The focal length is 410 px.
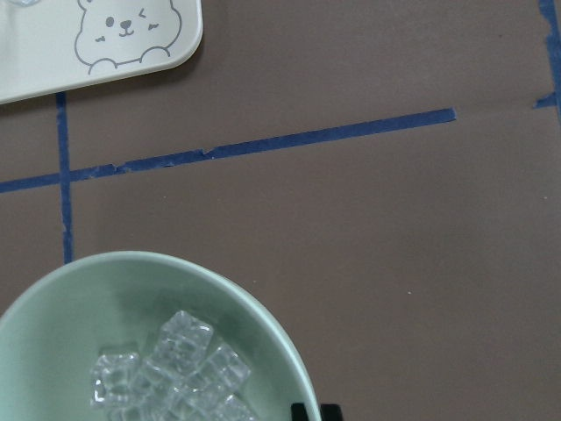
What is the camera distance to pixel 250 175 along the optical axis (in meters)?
0.325

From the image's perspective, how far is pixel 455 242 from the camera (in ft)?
0.950

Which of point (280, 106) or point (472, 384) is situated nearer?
point (472, 384)

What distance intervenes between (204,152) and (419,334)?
21.7 cm

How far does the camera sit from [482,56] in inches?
11.63

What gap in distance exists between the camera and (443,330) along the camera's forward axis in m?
0.286

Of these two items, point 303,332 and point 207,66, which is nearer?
point 303,332

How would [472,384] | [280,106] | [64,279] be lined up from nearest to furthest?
1. [64,279]
2. [472,384]
3. [280,106]

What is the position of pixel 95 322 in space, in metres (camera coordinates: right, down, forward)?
(-0.090, 0.055, 0.196)

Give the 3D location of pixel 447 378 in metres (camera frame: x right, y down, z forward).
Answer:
(0.116, 0.119, 0.283)

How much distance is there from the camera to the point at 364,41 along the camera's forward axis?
315mm

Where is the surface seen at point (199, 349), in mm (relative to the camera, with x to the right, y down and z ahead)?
(-40, 68, 196)

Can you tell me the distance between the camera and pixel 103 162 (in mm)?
353

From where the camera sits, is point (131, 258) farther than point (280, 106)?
No

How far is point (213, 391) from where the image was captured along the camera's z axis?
19.3 cm

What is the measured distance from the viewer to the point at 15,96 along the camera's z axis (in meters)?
0.364

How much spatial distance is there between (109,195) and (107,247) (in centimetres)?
4.5

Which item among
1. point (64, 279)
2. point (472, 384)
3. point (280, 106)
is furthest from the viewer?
point (280, 106)

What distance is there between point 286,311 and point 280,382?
11.7cm

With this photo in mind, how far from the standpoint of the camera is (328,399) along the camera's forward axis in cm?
29.8

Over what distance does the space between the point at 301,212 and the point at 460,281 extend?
125 mm

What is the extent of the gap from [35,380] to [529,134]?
334 mm

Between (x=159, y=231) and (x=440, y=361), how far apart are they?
0.237m
